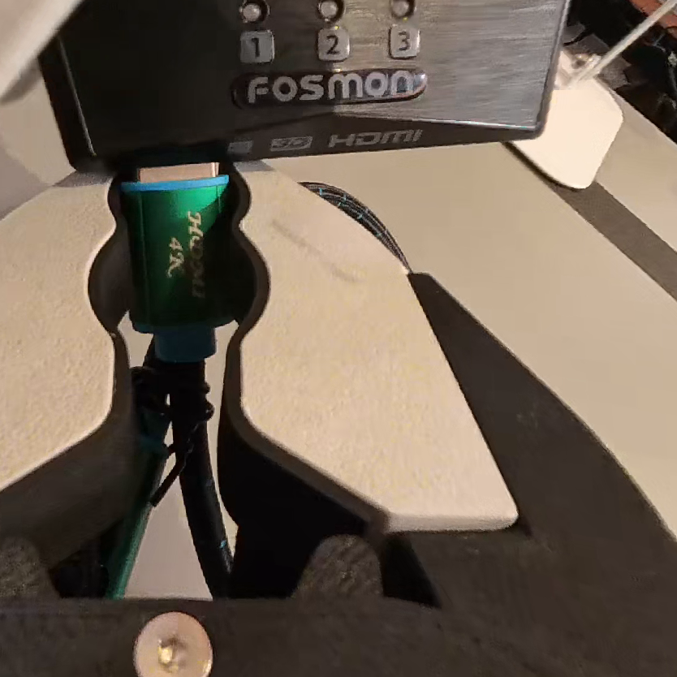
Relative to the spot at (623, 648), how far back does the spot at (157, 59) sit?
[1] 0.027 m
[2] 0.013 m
1
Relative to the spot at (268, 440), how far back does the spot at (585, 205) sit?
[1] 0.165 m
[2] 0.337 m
2
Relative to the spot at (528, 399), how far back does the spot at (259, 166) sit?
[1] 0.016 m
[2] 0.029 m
2
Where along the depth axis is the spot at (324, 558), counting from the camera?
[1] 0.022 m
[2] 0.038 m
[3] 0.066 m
3
